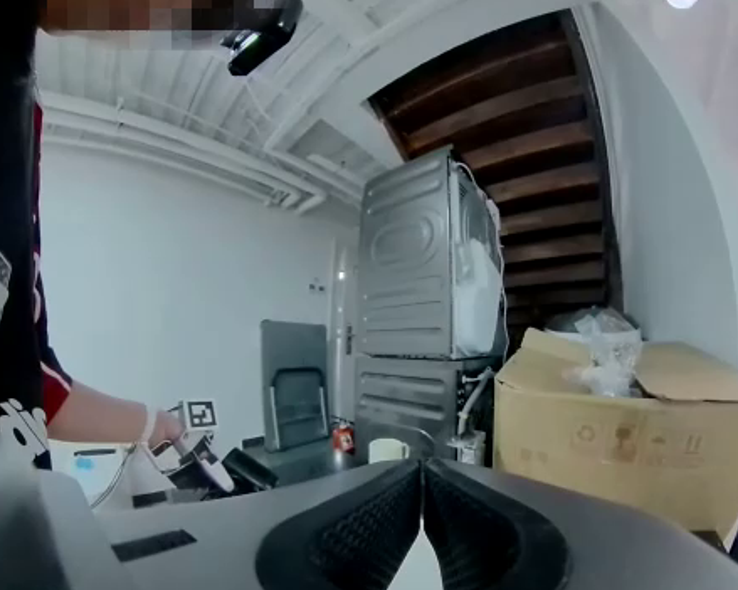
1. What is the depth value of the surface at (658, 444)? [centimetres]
18.1
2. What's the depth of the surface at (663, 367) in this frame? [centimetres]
30.6
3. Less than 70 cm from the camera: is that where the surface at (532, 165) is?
No
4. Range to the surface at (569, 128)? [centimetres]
110.0
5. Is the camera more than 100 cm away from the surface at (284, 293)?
Yes
